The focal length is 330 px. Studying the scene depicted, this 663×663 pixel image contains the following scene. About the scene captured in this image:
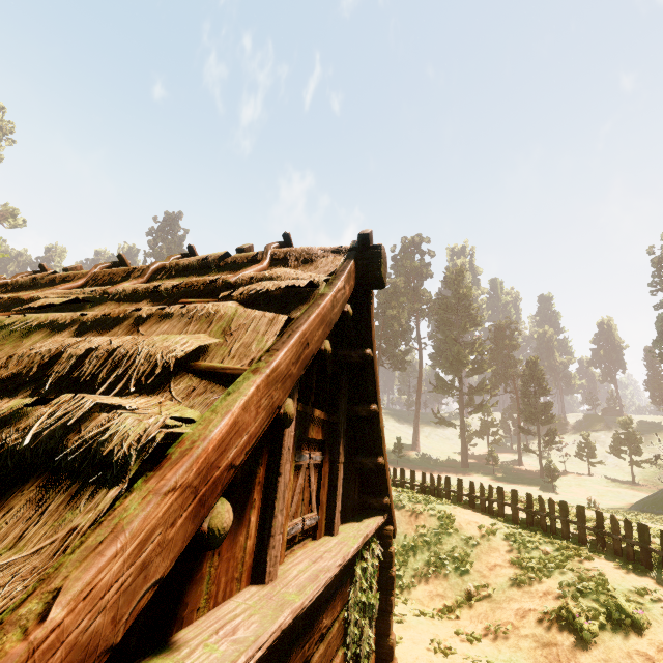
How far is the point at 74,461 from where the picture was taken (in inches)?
58.1

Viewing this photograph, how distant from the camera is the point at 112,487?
4.40 ft

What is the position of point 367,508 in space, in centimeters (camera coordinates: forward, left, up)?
(741, -80, -395)

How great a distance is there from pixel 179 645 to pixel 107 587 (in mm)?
1360

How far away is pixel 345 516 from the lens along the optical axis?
5773 mm

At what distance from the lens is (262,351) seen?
2.51 meters

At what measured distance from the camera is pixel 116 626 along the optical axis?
1.10 meters

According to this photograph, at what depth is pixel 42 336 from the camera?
11.1 ft

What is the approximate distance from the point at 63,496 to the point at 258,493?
6.33 ft

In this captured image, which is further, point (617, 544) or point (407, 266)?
point (407, 266)

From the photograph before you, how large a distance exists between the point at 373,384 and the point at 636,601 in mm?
10640

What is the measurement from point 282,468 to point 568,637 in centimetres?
1092

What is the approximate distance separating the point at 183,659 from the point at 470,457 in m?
64.7

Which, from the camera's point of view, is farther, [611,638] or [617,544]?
[617,544]

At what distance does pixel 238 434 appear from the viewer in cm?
180

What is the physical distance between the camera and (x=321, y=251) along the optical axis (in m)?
4.89

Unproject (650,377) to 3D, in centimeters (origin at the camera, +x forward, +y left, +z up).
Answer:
(6888, -6618, -958)

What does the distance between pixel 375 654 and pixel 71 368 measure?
292 inches

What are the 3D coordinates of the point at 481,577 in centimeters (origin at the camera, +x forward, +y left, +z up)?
(1173, -530, -871)

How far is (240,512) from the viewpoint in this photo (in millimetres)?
2773

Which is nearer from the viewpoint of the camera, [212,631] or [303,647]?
[212,631]

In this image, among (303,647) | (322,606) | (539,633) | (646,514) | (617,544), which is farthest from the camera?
(646,514)

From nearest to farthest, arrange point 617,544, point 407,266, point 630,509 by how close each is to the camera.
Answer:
point 617,544, point 630,509, point 407,266
